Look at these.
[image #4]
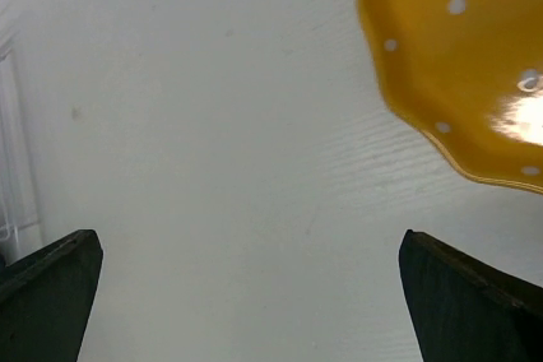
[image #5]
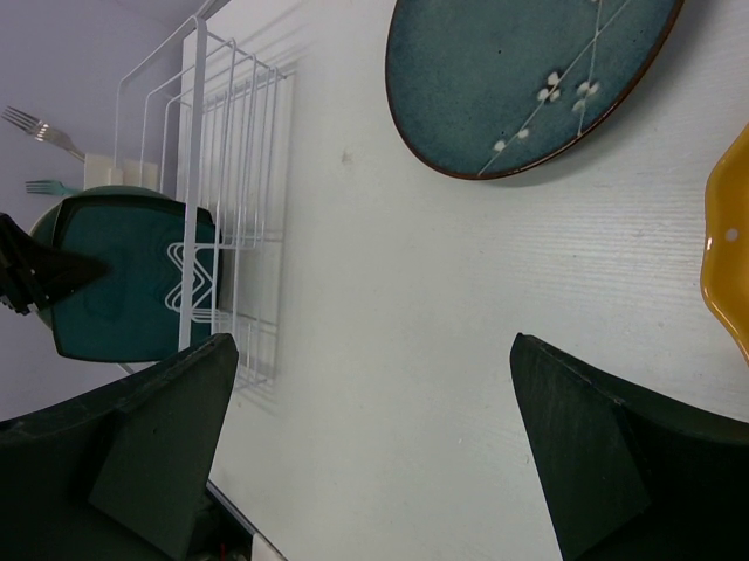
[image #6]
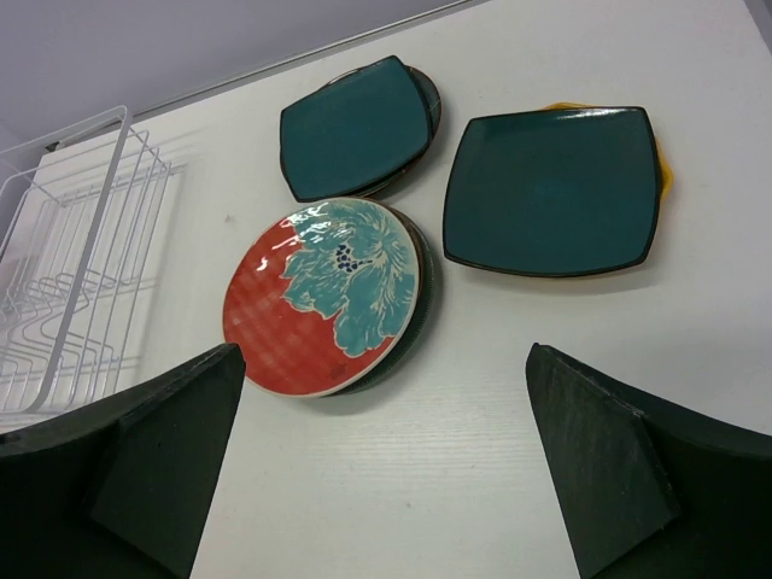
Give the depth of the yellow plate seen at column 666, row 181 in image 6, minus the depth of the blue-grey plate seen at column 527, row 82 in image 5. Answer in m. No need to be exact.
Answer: 0.11
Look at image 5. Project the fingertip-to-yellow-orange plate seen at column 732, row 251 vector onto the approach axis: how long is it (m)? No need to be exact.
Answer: 0.06
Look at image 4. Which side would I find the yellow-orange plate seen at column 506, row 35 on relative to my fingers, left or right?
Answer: right
